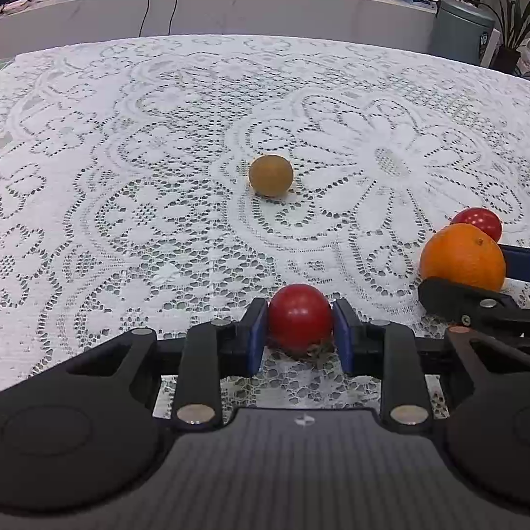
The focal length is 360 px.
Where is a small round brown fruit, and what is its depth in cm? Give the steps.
Pixel: (271, 175)
Edge pixels: (249, 176), (293, 176)
Size in pixels = 293 - 249 = 44 px
Actual size ~ 2.7 cm
Distance = focal length * actual size / size in pixels = 360 * 2.7 / 44 = 22.1 cm
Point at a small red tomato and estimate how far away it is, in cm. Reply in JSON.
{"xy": [476, 214], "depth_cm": 20.6}
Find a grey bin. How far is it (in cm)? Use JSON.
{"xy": [463, 27], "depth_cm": 122.9}
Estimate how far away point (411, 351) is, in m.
0.086
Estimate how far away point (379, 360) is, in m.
0.102
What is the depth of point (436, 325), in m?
0.179
